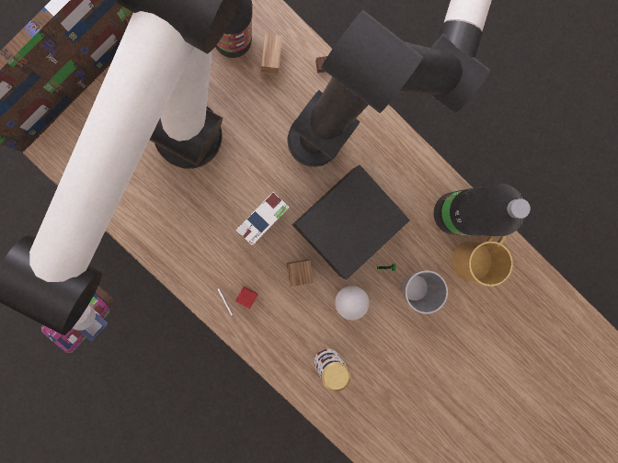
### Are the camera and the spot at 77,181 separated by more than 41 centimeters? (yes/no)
yes

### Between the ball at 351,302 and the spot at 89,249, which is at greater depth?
Of the ball at 351,302 and the spot at 89,249, the one farther from the camera is the ball at 351,302.

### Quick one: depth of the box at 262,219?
The distance between the lens and the box at 262,219 is 107.0 centimeters.

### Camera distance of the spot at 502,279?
The camera sees the spot at 502,279 at a depth of 119.0 centimeters.

